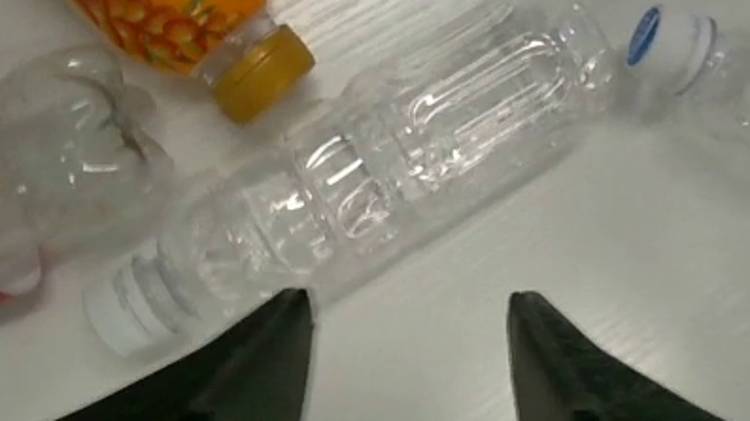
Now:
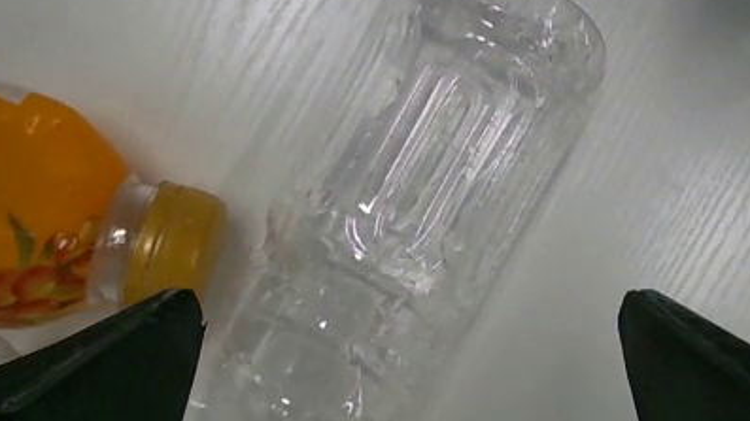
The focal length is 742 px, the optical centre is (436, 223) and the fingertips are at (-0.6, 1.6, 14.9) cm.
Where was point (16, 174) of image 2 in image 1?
out of view
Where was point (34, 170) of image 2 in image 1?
out of view
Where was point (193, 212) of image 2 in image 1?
[295, 56]
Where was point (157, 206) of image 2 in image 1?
[273, 39]
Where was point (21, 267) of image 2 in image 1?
[182, 13]
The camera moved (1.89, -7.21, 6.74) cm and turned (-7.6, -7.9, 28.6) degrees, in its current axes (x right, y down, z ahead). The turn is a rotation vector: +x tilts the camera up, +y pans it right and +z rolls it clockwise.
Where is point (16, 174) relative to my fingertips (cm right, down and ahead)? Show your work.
In image 1: out of view, so can't triangulate
Depth ≈ 18.6 cm
Right of the camera = (x − centre x) × depth ÷ focal length = (16 − 436) × 18.6 ÷ 742 = -10.5 cm
Down from the camera = (y − centre y) × depth ÷ focal length = (174 − 223) × 18.6 ÷ 742 = -1.2 cm
Offset = (right, down, depth) − fingertips = (-10.5, -1.2, 18.6) − (-0.6, 1.6, 14.9) = (-9.9, -2.8, 3.7) cm
If I closed now, would that point be between the fingertips? no
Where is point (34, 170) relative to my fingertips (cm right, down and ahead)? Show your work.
In image 1: out of view, so can't triangulate
Depth ≈ 18.8 cm
Right of the camera = (x − centre x) × depth ÷ focal length = (34 − 436) × 18.8 ÷ 742 = -10.2 cm
Down from the camera = (y − centre y) × depth ÷ focal length = (170 − 223) × 18.8 ÷ 742 = -1.3 cm
Offset = (right, down, depth) − fingertips = (-10.2, -1.3, 18.8) − (-0.6, 1.6, 14.9) = (-9.6, -2.9, 3.9) cm
If I closed now, would that point be between the fingertips? no
